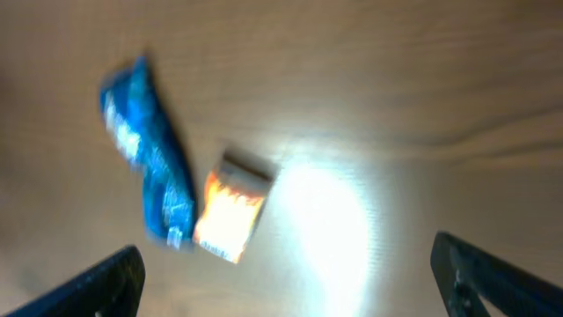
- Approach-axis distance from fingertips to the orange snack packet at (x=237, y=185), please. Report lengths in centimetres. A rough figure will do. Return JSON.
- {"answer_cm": 15}
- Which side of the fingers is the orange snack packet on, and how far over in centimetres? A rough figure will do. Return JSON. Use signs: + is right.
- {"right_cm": -4}
